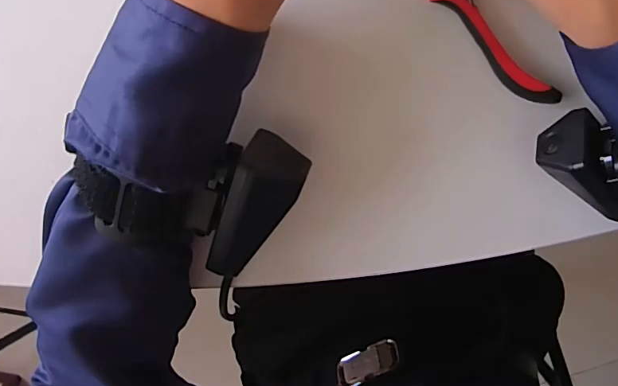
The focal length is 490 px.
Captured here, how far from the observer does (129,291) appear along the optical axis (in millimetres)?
209

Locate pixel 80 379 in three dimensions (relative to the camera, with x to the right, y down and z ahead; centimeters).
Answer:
(-11.2, 9.8, 21.3)

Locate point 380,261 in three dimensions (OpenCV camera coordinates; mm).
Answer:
(38, 38, 261)

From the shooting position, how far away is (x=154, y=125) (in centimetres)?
16.4

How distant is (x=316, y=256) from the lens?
0.262 m

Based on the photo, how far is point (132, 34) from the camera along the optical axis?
0.155m

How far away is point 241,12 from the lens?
14.8 cm

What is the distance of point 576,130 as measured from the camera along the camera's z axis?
0.660 ft

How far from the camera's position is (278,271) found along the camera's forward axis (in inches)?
10.55

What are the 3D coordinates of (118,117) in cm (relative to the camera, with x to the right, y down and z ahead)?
(-6.8, -2.5, 16.4)

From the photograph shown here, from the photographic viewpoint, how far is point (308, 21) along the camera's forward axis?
0.721 feet

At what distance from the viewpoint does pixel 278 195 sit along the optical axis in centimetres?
20.8
